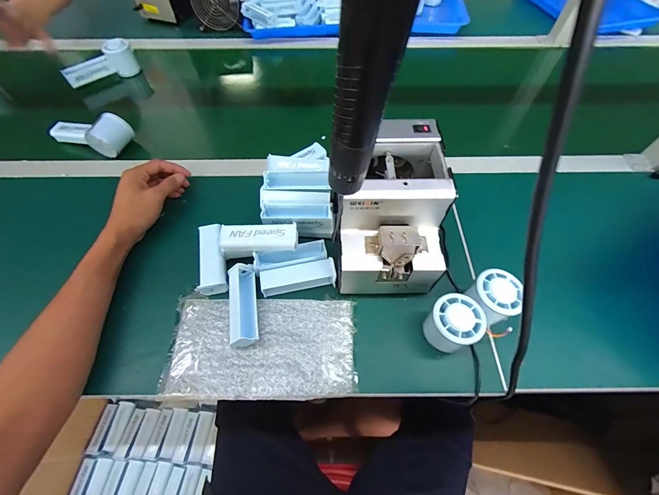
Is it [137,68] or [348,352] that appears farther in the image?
[137,68]

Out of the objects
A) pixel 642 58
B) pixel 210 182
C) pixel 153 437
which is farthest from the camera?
pixel 642 58

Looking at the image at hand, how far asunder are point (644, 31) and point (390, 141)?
973 millimetres

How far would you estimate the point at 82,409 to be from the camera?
680 millimetres

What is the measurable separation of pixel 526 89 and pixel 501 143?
175mm

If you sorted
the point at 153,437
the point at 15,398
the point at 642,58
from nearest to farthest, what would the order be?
the point at 15,398 → the point at 153,437 → the point at 642,58

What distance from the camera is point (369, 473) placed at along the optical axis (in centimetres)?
53.2

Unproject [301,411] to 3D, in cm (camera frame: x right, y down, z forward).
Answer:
(-7.1, 40.9, 74.3)

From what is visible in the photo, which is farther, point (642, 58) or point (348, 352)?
point (642, 58)

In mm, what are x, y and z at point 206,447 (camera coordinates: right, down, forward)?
(-285, 461, 686)

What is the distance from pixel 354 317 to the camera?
15.53 inches

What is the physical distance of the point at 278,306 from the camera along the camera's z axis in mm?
400

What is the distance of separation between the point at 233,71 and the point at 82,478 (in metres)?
1.084

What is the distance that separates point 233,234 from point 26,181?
45.3 cm

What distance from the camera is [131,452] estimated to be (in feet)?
2.226

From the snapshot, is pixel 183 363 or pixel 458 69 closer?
pixel 183 363

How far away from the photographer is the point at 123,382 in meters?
0.350

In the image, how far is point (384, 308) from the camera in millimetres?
402

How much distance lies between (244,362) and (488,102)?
3.402 ft

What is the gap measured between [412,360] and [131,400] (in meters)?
0.739

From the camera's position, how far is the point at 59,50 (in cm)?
69.3

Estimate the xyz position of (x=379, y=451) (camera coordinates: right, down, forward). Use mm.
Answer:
(94, 386, 561)

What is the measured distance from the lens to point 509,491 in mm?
815
